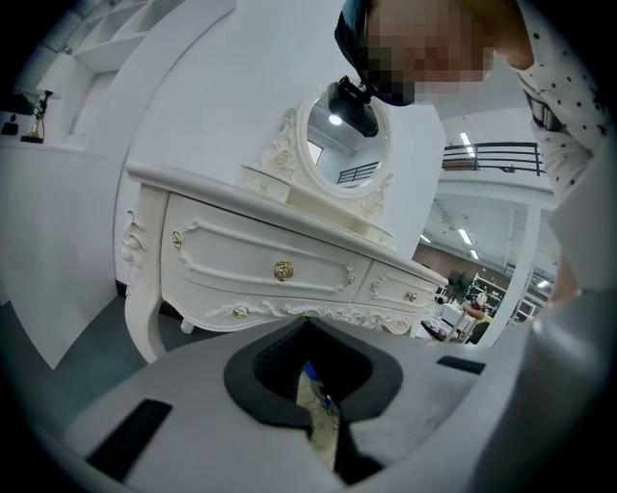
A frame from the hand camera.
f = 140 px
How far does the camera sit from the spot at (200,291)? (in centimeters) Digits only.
19.6
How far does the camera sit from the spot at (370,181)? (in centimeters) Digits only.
68.0
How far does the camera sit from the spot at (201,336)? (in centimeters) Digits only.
60.9
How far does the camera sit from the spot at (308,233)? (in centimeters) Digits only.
22.7
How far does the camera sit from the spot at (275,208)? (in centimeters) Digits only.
18.9
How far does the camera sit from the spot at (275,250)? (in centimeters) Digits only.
21.6
